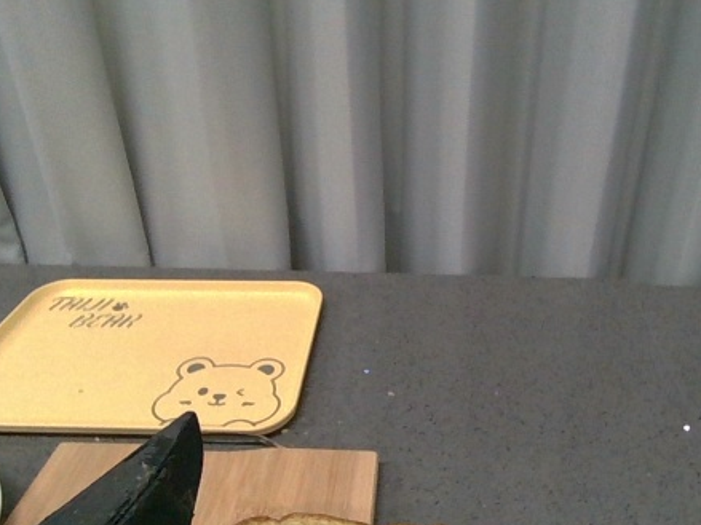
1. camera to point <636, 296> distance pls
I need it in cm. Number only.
67.5
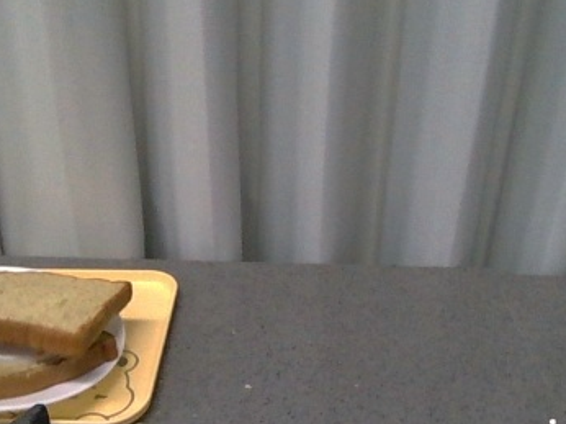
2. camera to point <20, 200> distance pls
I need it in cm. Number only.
70.3
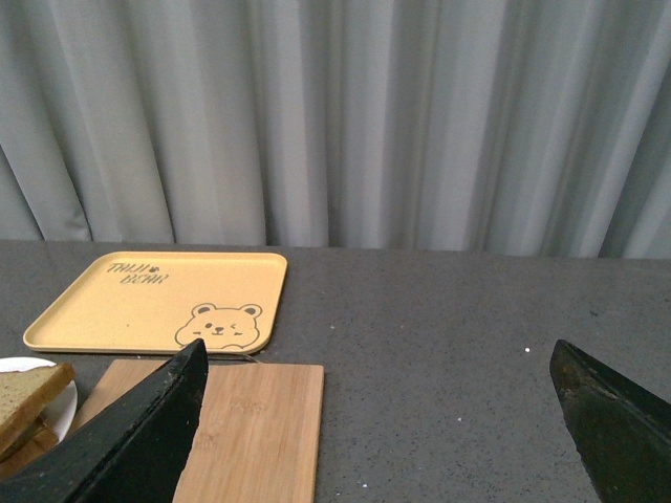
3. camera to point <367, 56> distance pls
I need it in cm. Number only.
59.3
